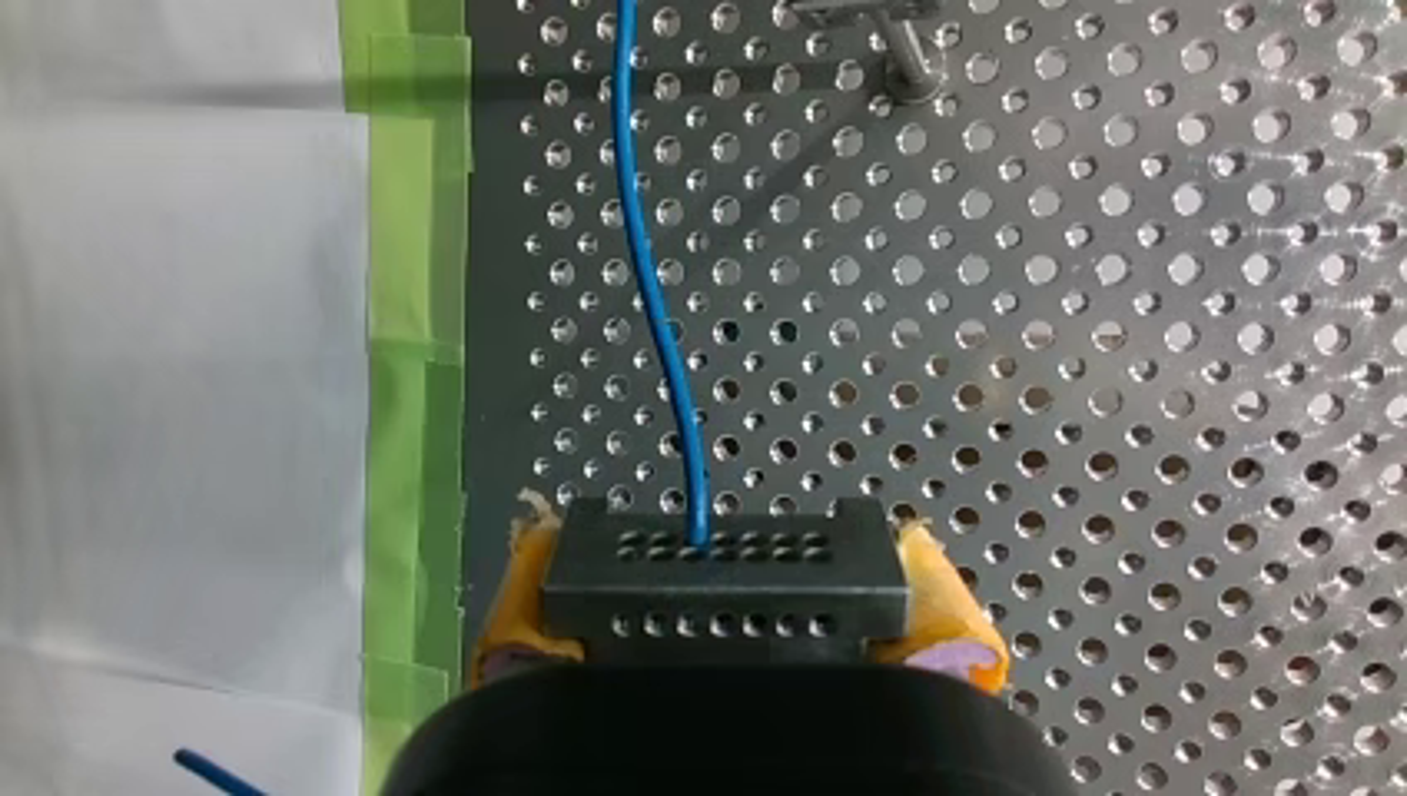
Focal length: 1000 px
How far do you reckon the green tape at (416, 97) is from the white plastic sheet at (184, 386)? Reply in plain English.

That's roughly 6.4 inches.

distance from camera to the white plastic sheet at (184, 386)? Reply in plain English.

Estimated at 16.4 inches.

